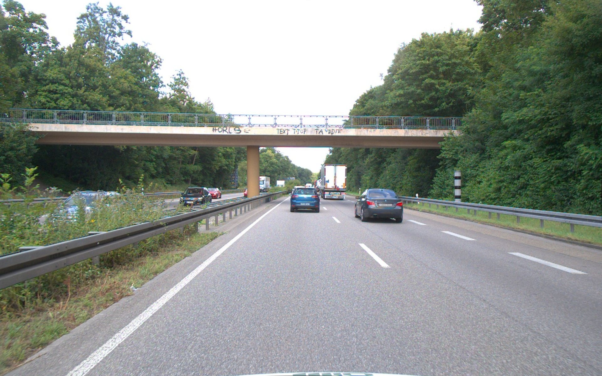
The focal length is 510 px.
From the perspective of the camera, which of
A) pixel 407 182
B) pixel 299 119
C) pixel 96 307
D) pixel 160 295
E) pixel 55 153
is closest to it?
pixel 96 307

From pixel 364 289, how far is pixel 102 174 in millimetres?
45645

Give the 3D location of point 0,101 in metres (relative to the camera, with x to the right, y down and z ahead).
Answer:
(-16.00, -4.14, 26.54)

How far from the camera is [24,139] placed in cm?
3646

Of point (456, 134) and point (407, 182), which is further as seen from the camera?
point (407, 182)

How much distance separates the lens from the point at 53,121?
4547cm

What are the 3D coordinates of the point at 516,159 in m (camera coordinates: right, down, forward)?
(10.52, -1.22, 25.32)

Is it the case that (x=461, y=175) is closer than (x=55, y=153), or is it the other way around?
(x=461, y=175)

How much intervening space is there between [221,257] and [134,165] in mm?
57049

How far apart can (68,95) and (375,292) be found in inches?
1782

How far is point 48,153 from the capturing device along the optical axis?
163 feet

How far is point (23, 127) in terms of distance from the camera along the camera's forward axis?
36240 mm

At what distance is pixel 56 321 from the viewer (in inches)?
206

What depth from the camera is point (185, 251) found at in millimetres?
11307

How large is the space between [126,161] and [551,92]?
4883cm

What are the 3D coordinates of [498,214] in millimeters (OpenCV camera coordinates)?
(9129, 1327, 23968)

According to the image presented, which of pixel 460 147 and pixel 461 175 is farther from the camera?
pixel 460 147

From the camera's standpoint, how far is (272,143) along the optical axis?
141 feet

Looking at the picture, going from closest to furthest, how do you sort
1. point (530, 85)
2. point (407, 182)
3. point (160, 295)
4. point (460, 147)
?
point (160, 295)
point (530, 85)
point (460, 147)
point (407, 182)

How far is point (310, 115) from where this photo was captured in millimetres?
41457

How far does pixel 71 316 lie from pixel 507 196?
82.0 ft

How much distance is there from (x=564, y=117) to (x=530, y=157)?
14.1 feet

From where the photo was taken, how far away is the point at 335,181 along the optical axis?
5804 centimetres
